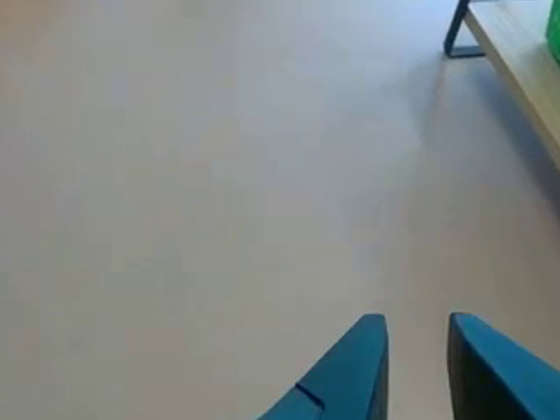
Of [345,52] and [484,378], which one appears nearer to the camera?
[484,378]

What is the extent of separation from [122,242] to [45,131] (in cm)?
9.6

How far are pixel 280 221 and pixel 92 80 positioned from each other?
6.37 inches

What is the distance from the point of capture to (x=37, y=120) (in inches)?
14.92

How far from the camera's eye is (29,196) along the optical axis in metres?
0.34

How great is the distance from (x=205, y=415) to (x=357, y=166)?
7.11 inches

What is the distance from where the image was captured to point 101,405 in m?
0.28

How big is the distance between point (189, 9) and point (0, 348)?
28.1cm

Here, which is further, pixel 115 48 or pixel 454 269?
pixel 115 48

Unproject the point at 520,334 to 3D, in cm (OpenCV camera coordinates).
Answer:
(13.5, 7.0, 30.3)

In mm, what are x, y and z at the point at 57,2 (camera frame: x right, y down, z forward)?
(-154, -147, 451)

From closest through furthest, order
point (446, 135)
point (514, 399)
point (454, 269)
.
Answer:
1. point (514, 399)
2. point (454, 269)
3. point (446, 135)

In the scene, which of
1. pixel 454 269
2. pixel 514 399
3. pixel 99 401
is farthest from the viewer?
pixel 454 269

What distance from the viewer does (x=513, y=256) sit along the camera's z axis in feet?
1.10

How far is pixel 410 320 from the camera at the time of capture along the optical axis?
30.6 cm

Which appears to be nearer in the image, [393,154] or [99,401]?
[99,401]

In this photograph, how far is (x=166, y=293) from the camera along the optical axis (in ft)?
1.02

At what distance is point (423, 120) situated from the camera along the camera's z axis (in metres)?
0.40

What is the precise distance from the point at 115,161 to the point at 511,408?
0.32 m

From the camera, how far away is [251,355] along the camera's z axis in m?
0.29

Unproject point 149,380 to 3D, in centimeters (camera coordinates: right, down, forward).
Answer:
(-6.1, 8.2, 28.2)

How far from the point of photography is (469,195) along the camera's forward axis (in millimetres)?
362

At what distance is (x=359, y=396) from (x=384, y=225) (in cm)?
28.1
